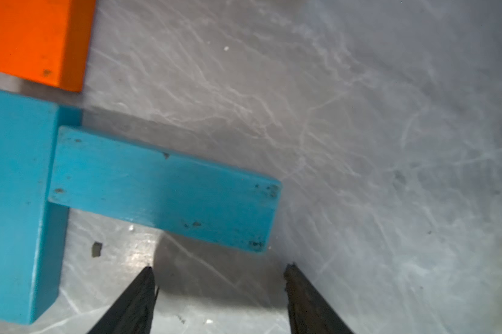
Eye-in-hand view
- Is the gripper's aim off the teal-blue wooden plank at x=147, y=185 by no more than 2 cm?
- Nope
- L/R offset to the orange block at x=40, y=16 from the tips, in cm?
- Left 6.8 cm
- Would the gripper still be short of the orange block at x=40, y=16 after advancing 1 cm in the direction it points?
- Yep
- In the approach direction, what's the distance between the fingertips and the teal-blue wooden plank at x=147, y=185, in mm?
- 6 mm
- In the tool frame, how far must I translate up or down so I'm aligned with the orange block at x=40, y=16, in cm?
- Up 9.9 cm
